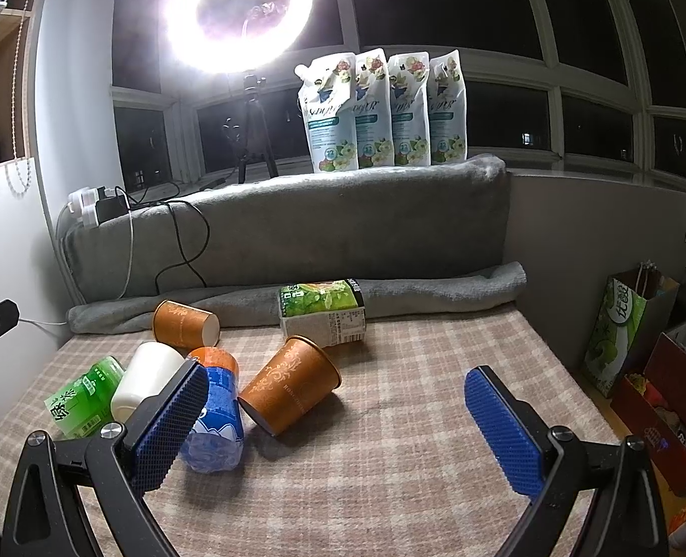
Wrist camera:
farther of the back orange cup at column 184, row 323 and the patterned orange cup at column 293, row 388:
the back orange cup
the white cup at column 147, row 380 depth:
255 mm
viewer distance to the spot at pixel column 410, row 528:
167 mm
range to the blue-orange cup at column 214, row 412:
224 mm
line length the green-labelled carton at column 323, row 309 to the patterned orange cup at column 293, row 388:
111 mm
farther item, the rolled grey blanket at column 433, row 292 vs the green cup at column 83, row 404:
the rolled grey blanket
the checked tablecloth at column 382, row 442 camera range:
250 mm
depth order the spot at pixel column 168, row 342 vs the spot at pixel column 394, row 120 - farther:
the spot at pixel column 394, row 120
